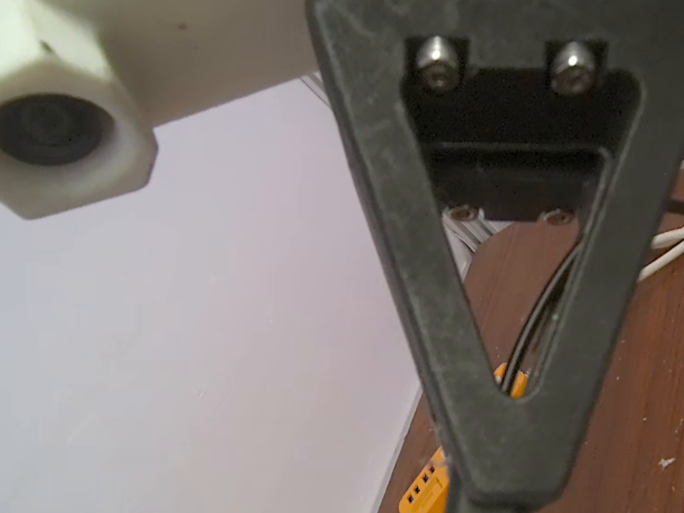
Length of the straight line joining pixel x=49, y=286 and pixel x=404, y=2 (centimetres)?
Approximately 53.2 cm.

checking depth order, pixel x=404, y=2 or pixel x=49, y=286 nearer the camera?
Pixel x=404, y=2, it seems.

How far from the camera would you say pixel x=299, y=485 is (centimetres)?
Looks like 59.3 cm.

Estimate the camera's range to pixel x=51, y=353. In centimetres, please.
54.2 cm.

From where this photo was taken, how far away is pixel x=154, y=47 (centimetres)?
Approximately 12.6 cm.

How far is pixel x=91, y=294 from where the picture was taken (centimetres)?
57.5 cm.

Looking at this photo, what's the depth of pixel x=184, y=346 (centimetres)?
59.5 cm or so.

